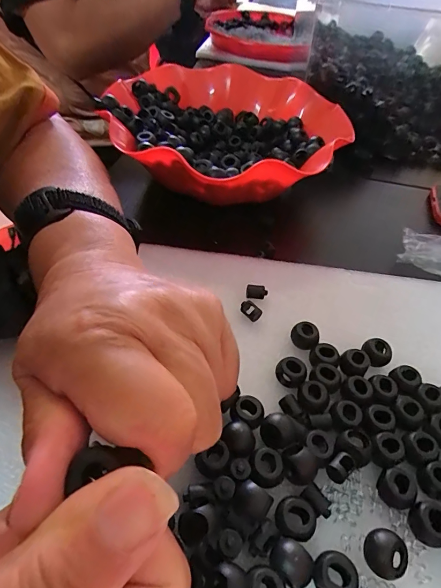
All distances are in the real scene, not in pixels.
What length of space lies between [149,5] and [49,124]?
30.2 centimetres

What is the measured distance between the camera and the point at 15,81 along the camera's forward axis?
0.838ft

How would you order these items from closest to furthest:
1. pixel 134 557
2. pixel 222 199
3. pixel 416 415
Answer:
1. pixel 134 557
2. pixel 416 415
3. pixel 222 199

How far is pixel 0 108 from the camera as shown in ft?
0.784

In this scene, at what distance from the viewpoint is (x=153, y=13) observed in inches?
18.46

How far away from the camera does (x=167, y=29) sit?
0.556m

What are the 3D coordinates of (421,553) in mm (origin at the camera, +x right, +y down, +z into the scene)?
(89, 115, 165)

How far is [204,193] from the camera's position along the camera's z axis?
312 mm

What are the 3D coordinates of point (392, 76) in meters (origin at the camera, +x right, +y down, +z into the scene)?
(0.225, -0.285, 0.485)

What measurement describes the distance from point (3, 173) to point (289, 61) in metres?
0.507

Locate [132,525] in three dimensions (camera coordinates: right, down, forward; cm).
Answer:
(-2.1, 5.5, 8.8)

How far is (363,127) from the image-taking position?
0.419 m

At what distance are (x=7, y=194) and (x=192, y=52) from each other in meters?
0.476

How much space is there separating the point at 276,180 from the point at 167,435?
0.240m

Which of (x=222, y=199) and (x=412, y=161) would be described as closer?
(x=222, y=199)

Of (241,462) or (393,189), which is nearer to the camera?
(241,462)

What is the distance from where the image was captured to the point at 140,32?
0.498 meters

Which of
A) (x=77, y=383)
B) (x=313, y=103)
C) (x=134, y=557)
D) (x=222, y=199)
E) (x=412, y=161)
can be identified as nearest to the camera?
(x=134, y=557)

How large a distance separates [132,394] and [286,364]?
0.426ft

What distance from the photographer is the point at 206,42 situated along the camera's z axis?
0.656 metres

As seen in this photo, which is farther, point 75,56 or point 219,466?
point 75,56

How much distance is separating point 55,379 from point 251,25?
31.28 inches

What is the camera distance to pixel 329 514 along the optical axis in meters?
0.173
